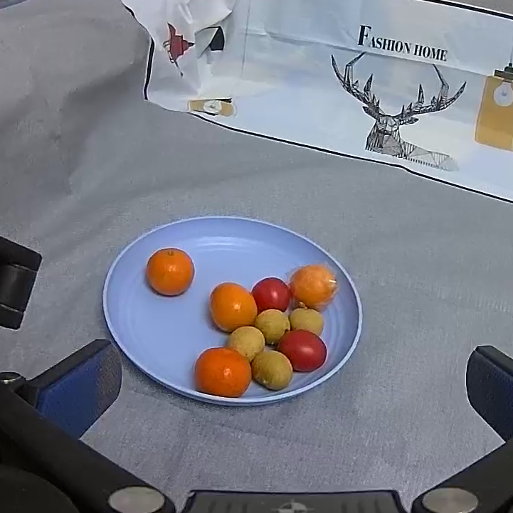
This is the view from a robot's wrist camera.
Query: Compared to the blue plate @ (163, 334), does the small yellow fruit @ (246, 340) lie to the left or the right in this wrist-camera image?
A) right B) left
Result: A) right
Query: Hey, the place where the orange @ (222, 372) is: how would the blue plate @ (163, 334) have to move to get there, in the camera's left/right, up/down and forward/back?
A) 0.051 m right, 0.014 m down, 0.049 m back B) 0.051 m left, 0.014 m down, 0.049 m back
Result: A) 0.051 m right, 0.014 m down, 0.049 m back
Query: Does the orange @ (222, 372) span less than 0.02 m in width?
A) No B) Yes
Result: A) No
